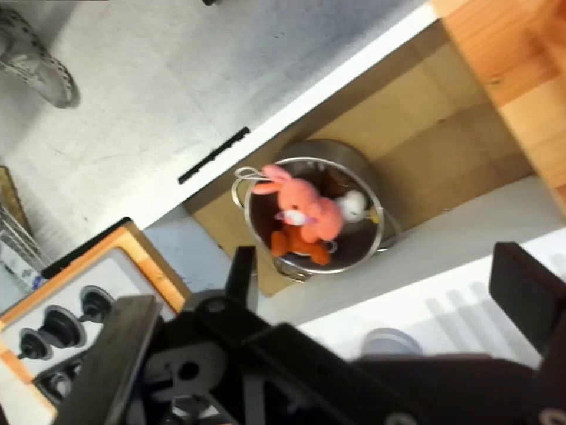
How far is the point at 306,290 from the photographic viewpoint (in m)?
0.45

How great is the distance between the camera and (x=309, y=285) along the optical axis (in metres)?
0.46

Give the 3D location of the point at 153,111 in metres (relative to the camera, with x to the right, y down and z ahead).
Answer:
(-0.309, -0.243, 1.057)

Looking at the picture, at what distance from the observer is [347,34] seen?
0.82m

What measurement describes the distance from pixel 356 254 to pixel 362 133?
0.11 meters

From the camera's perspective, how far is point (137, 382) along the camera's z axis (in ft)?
0.29

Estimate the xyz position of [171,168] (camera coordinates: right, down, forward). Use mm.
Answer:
(-283, -113, 1125)

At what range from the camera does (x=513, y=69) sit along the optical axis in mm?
244

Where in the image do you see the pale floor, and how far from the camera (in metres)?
(122, 130), 1.118 metres

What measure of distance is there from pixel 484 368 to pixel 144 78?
1.06 metres

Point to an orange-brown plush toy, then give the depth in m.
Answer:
[295,239], 0.406 m

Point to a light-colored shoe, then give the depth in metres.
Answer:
[40, 73], 1.051 metres

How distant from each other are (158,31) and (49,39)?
31.2 centimetres

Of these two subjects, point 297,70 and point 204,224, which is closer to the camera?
point 204,224

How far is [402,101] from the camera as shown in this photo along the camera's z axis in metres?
0.36

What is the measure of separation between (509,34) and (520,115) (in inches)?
1.86

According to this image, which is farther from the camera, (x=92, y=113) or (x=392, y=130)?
(x=92, y=113)

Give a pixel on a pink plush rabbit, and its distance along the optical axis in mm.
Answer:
(314, 213), 372 mm

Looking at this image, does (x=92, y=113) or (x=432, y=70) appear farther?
(x=92, y=113)

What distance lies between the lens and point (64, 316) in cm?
48.9

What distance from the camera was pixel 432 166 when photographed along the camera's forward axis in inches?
14.89
